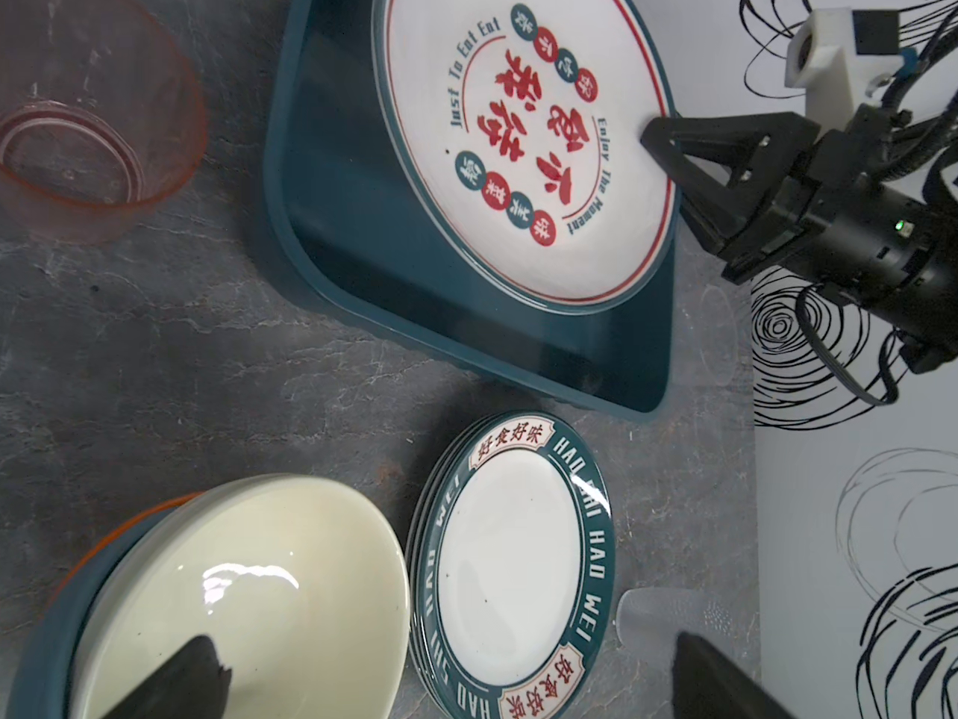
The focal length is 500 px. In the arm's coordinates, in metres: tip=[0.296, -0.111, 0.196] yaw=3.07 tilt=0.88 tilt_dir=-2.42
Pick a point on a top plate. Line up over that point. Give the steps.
Top plate: at (521, 81)
Spot straight below the gripper: (226, 551)
Error right in the image ≈ 0.129 m
Error up in the image ≈ 0.214 m
Image right, in the arm's axes = (cos(yaw), sin(yaw)) = (cos(3.07), sin(3.07)) = (-0.997, 0.072)
Image up, in the arm's axes = (-sin(yaw), cos(yaw)) = (-0.072, -0.997)
Move = error right · image right + error up · image up = 0.129 · (-0.997, 0.072) + 0.214 · (-0.072, -0.997) = (-0.144, -0.204) m
Target = tip + move = (0.296, -0.111) + (-0.144, -0.204) = (0.152, -0.315) m
Distance to move = √((-0.144)² + (-0.204)²) = 0.250 m
Lined up before the move (within 0.02 m)? 0.250 ≥ 0.02, so no
